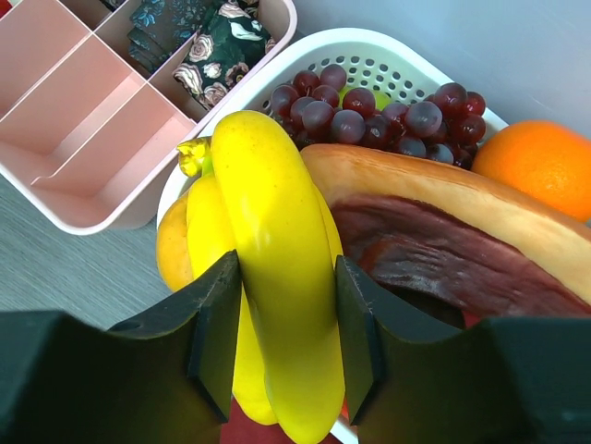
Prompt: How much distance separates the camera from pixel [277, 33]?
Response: Its depth is about 10.8 inches.

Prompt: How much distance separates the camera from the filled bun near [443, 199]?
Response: Its depth is about 7.3 inches.

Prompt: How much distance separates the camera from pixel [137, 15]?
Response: Its depth is about 10.6 inches.

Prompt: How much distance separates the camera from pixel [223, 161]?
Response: Its depth is about 5.5 inches.

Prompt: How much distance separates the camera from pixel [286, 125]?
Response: Its depth is about 9.5 inches.

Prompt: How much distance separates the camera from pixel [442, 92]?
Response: Its depth is about 8.6 inches.

